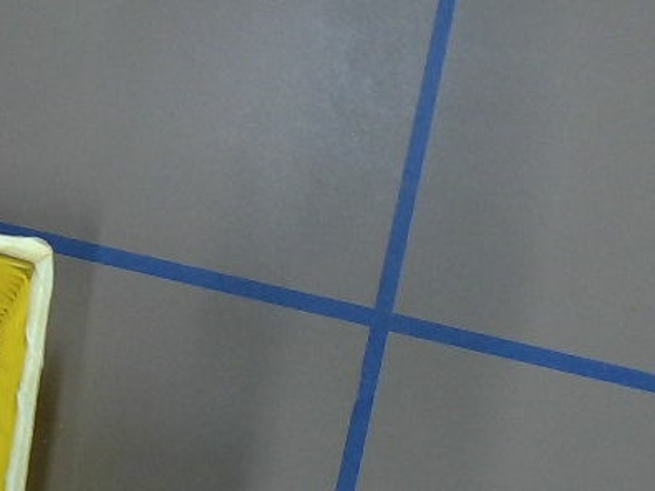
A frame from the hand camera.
How far from the camera would you say the spot at pixel (x=135, y=138) is? Round it. Answer: I'd estimate 44 centimeters.
How far off is the spot at pixel (x=15, y=53) from the spot at pixel (x=559, y=126)? Round it. Answer: roughly 32 centimeters
How far from the camera would you say the spot at pixel (x=15, y=53) is? Round it. Answer: Its depth is about 45 centimeters.
Can you tell if the spot at pixel (x=246, y=168) is more than 30 centimeters away from the camera? True or false? Answer: true
From the camera, how far is the spot at pixel (x=587, y=425)? Round it. Answer: The camera is 42 centimeters from the spot at pixel (x=587, y=425).
